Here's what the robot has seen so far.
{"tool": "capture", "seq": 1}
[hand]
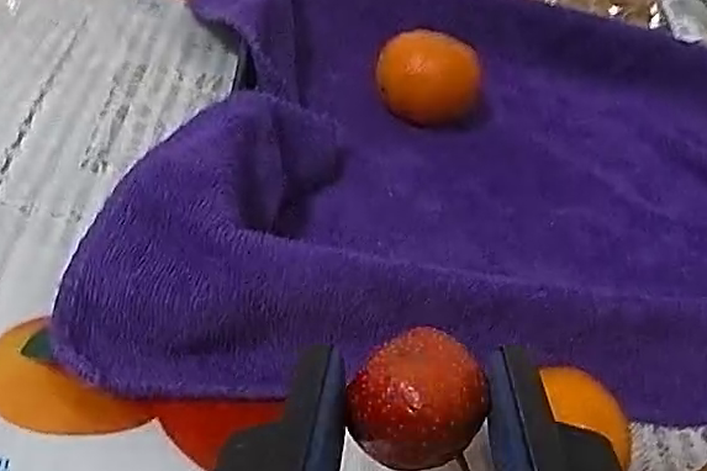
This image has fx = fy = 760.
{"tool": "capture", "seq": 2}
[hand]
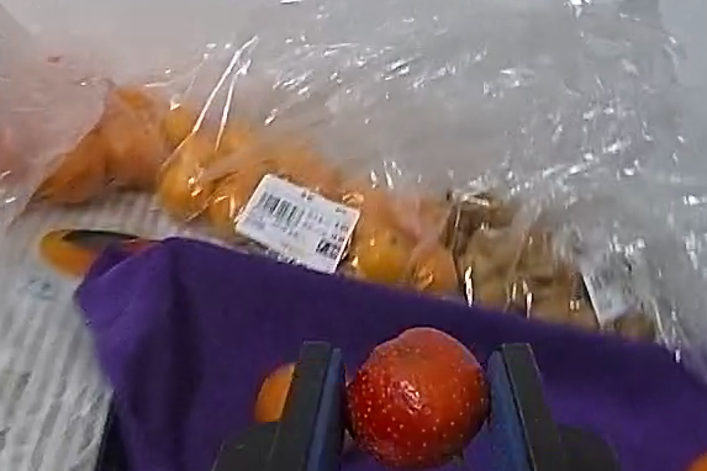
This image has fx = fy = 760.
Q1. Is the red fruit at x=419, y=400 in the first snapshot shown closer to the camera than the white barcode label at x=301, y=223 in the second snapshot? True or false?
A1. True

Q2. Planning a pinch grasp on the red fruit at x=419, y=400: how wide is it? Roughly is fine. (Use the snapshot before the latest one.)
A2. 0.02 m

